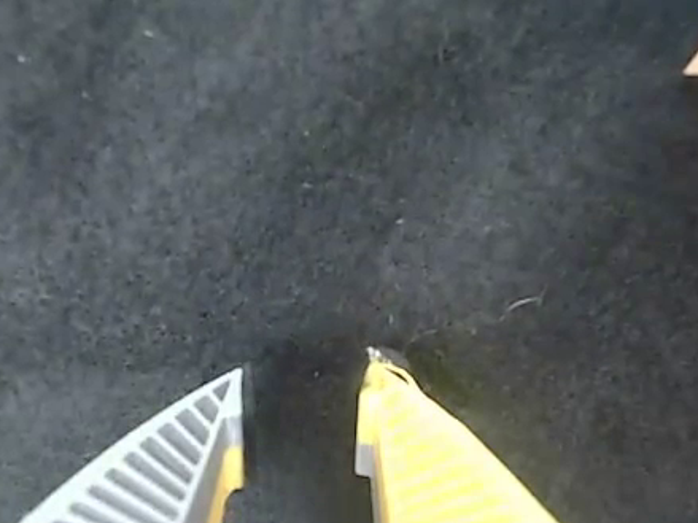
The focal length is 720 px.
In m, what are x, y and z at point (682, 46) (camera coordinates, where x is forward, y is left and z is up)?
(0.121, -0.053, 0.034)

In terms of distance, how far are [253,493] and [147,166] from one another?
6.2cm

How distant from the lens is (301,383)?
126 millimetres

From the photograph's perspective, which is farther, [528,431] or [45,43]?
[528,431]

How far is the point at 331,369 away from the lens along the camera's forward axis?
126mm

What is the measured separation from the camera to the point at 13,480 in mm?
127

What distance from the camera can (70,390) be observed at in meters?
0.12

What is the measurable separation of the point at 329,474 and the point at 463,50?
0.251 ft

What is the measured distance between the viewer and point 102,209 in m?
0.12

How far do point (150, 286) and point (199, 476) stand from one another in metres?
0.04

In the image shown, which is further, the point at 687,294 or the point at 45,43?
the point at 687,294

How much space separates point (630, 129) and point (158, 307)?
0.273 feet

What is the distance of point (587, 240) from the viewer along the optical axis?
126mm

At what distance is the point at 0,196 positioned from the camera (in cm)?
11.5

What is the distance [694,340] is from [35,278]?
0.11 m

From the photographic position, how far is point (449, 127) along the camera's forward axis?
11.8 cm

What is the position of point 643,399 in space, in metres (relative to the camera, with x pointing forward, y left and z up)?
(0.135, -0.052, -0.025)

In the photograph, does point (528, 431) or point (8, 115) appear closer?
point (8, 115)

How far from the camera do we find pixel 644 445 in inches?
5.38

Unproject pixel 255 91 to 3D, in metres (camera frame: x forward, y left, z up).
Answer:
(0.114, 0.015, 0.027)

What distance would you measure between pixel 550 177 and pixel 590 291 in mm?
22
